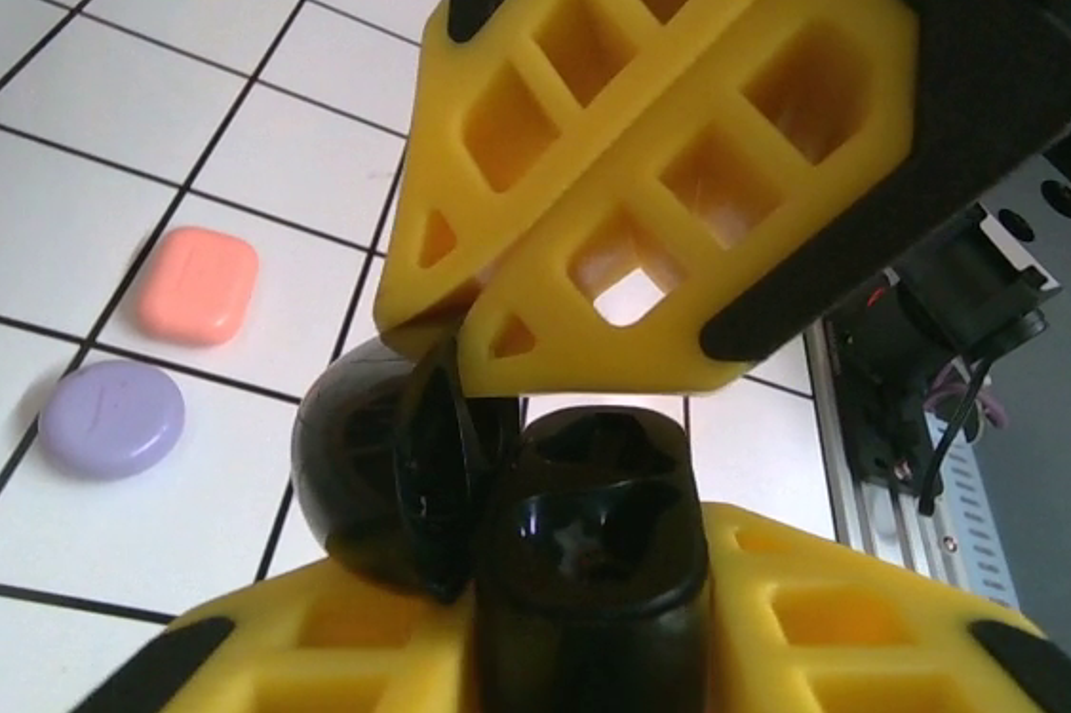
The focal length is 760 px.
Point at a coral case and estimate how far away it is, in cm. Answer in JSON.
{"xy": [200, 286], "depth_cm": 34.0}
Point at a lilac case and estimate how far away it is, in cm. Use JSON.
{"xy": [111, 417], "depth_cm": 29.2}
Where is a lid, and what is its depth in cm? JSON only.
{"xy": [394, 461], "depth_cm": 6.2}
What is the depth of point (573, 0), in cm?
7.7
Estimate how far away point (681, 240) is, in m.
0.07
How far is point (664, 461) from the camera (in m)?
0.08
